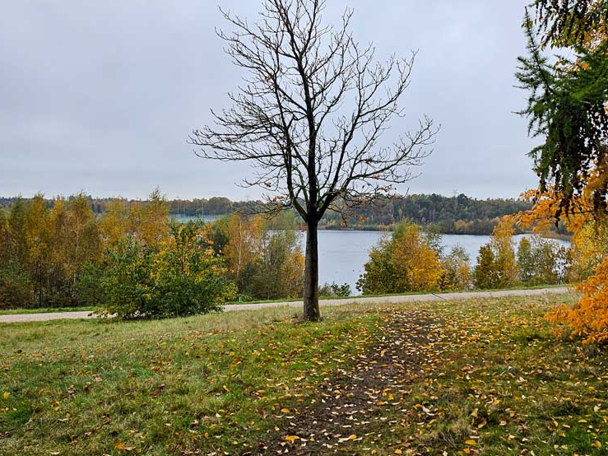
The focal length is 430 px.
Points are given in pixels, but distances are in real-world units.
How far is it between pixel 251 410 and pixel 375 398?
1.69 metres

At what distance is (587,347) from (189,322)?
976cm

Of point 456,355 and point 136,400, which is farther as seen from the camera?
point 456,355

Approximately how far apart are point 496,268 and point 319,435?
1286 inches

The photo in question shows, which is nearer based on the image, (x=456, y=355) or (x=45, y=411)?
(x=45, y=411)

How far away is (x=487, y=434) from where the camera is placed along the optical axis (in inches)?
166

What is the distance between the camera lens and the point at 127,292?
14798 mm

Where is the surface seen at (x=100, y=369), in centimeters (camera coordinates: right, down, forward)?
(-315, 226, 718)

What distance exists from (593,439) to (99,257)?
131ft

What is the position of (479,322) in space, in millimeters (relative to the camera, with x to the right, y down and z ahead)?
(4168, 2240, 9649)

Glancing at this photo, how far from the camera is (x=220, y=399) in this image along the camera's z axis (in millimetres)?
5836

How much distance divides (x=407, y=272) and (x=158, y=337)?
88.6 feet

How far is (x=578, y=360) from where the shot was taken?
5.95 meters

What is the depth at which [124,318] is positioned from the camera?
15022 mm

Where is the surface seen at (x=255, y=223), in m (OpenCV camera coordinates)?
(-4.95, -0.39, 47.58)

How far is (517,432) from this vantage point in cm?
415

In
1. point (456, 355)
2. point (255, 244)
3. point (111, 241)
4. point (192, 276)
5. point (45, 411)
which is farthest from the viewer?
point (255, 244)

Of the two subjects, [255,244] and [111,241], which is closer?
[111,241]

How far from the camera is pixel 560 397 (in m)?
4.80

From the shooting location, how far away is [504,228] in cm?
728

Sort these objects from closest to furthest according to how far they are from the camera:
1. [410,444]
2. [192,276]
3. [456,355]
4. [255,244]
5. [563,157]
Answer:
[563,157] → [410,444] → [456,355] → [192,276] → [255,244]

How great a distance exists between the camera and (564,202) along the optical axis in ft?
12.6

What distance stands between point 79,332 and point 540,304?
12.4m
